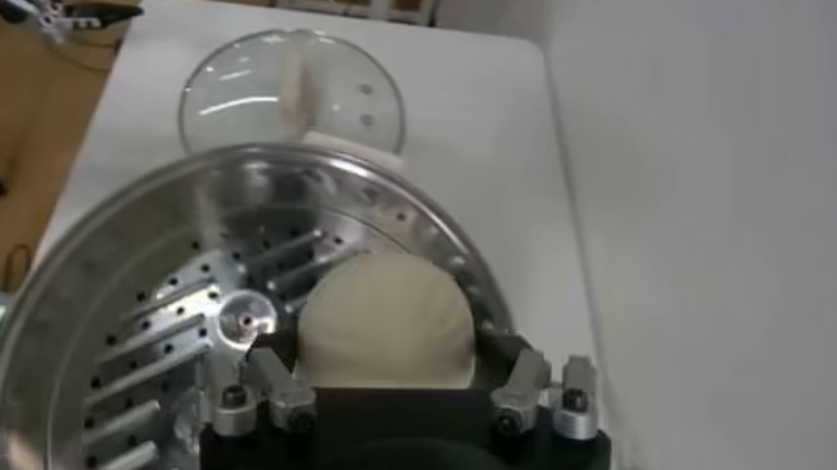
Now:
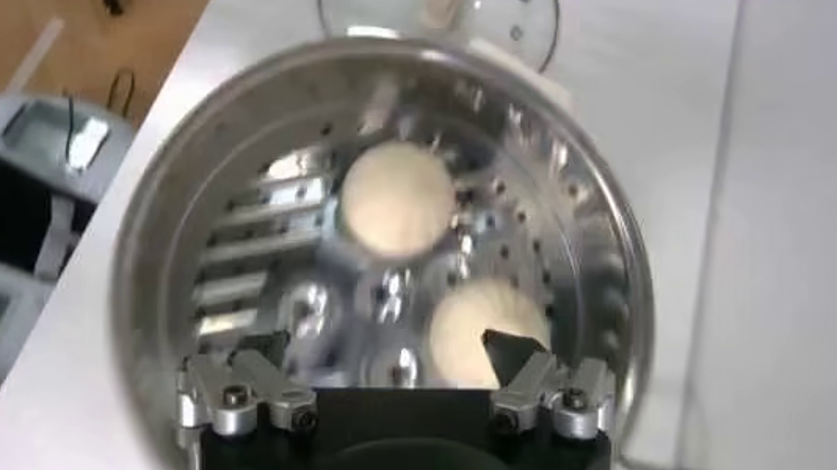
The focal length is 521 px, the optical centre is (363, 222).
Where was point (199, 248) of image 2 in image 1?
[83, 391]
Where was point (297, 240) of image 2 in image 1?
[182, 355]
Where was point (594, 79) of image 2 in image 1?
[446, 145]
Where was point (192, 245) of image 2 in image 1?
[75, 389]
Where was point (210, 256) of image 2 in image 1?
[96, 396]
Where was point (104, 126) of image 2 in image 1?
[1, 310]
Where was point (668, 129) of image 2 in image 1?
[520, 172]
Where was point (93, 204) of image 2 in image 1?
out of view
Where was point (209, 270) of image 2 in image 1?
[97, 412]
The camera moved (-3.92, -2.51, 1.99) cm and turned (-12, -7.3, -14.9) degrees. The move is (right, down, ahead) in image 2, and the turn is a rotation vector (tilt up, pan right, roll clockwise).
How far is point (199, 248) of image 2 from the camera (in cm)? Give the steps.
Match in image 1: (83, 391)
Lens distortion: small
With the camera's turn undone = (83, 391) rotated by (12, 7.3, 14.9) degrees = (153, 210)
Shift in x = 153 - 199 = -46 px
Pixels from centre = 153 - 363 = -210 px
Depth = (focal length * move right - pixels from centre * move ahead) / shift = (521 * (-3.92) - (-210) * 1.99) / (-46) = (-2042.32 - (-417.9)) / (-46) = -1624.42 / (-46) = 35.3 cm
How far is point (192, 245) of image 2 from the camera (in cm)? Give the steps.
Match in image 1: (75, 389)
Lens distortion: small
With the camera's turn undone = (75, 389) rotated by (12, 7.3, 14.9) degrees = (146, 206)
Shift in x = 146 - 192 = -46 px
Pixels from centre = 146 - 363 = -217 px
Depth = (focal length * move right - pixels from centre * move ahead) / shift = (521 * (-3.92) - (-217) * 1.99) / (-46) = (-2042.32 - (-431.83)) / (-46) = -1610.49 / (-46) = 35.0 cm
